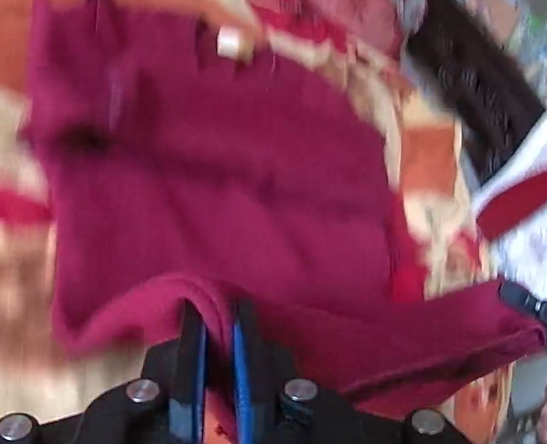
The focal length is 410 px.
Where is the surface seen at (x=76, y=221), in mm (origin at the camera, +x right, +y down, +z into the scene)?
(-124, 0, 239)

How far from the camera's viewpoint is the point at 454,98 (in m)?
1.366

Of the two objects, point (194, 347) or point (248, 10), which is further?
point (248, 10)

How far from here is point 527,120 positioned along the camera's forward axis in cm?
111.6

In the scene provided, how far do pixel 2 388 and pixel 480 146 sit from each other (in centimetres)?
144.1

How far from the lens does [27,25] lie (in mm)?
281

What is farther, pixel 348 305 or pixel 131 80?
pixel 348 305

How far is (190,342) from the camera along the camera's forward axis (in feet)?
0.333

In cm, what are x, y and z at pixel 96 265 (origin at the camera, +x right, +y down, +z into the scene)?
(-10.8, 2.8, 23.5)

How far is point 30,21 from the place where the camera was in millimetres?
284

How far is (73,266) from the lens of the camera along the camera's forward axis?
22.5cm

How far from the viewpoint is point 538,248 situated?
29.39 inches

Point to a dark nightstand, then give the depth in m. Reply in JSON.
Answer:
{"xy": [478, 80], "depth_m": 1.274}

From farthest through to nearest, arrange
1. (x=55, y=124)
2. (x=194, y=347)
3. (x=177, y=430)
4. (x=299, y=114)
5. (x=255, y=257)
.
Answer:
(x=299, y=114) → (x=255, y=257) → (x=55, y=124) → (x=194, y=347) → (x=177, y=430)

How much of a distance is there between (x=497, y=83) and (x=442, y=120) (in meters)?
0.619

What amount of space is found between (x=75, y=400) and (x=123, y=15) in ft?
1.123

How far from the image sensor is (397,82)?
831mm

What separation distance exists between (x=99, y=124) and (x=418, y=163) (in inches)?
21.55

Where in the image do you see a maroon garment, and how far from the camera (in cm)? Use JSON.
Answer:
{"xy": [216, 147], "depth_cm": 35.1}
